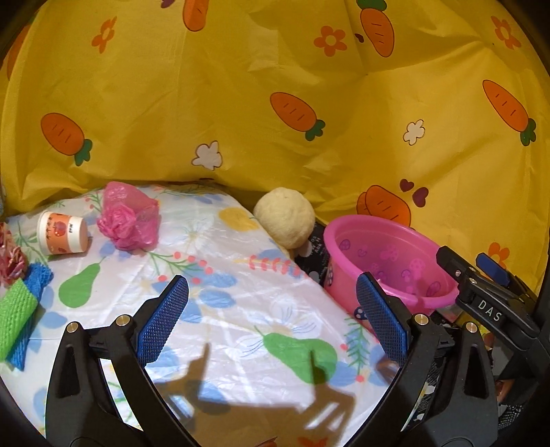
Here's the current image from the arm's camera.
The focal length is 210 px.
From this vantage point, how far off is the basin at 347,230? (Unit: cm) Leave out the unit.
35.4
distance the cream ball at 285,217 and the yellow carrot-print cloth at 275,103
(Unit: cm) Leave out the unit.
27.7
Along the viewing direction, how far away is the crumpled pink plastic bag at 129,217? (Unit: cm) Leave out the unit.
22.4
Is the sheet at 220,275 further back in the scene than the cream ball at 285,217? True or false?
False.
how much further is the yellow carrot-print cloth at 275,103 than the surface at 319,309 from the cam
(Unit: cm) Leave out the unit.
20.9
